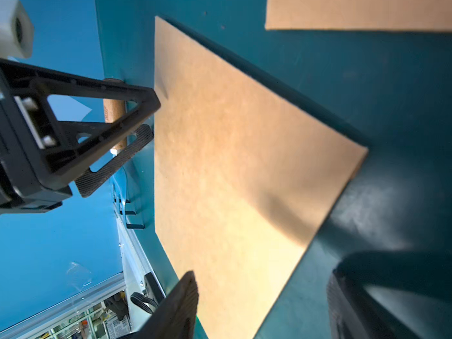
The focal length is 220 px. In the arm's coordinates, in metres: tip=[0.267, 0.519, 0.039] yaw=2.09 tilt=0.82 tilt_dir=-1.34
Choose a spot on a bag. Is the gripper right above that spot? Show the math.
Bag: at (233, 182)
Going straight down, the gripper lands at: (292, 260)
Error right in the picture ≈ -0.046 m
Error up in the picture ≈ 0.028 m
Picture right, in the arm's axes = (cos(yaw), sin(yaw)) = (cos(2.09), sin(2.09)) = (-0.496, 0.868)
Picture up, in the arm's axes = (-sin(yaw), cos(yaw)) = (-0.868, -0.496)
Move = error right × picture right + error up × picture up = -0.046 × (-0.496, 0.868) + 0.028 × (-0.868, -0.496) = (-0.001, -0.054) m
New position = tip + move = (0.267, 0.519) + (-0.001, -0.054) = (0.266, 0.465) m
Distance to move = √((-0.001)² + (-0.054)²) = 0.054 m
Lined up (within 0.02 m)? 0.054 ≥ 0.02, so no
